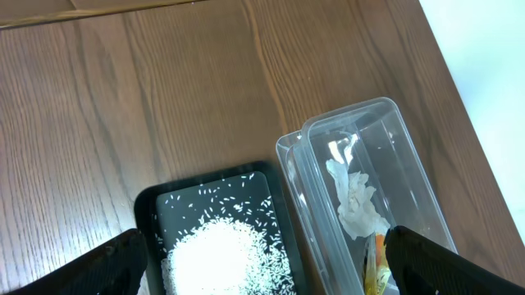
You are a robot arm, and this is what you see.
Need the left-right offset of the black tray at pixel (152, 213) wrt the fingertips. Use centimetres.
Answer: 15.3 left
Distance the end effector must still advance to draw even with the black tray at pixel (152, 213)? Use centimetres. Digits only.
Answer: 21.5
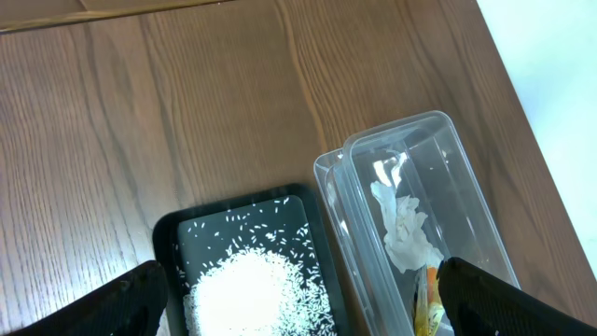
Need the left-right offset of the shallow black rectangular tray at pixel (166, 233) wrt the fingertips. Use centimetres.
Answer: 16.0 left
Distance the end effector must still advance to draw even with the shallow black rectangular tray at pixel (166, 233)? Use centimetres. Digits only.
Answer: 21.9
